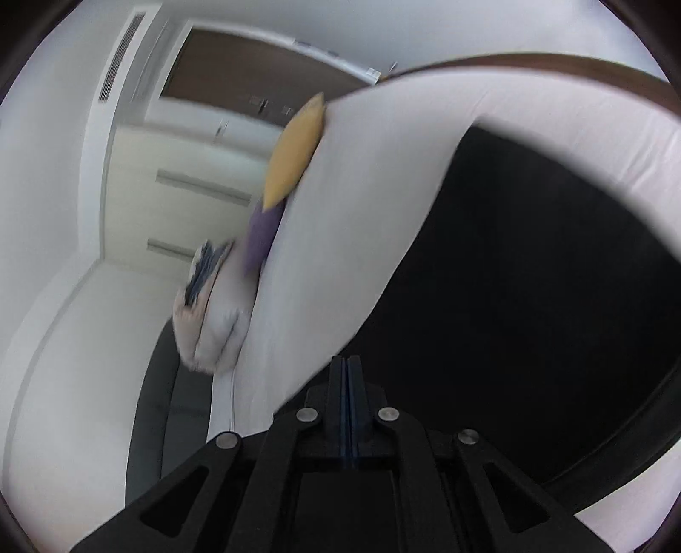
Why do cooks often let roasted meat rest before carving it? Resting helps the meat hold on to more of its juices when it is cut.
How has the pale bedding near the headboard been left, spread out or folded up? It is folded up in a pile.
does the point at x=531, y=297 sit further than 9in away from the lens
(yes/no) No.
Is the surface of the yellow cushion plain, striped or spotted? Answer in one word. Plain
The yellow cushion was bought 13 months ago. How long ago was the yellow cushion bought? It was bought 13 months ago.
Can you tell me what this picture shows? A tilted wide-angle view from above a gripper shows a bed with a white sheet, a large black item lying on it, yellow and purple cushions, and a pile of bedding near a grey headboard.
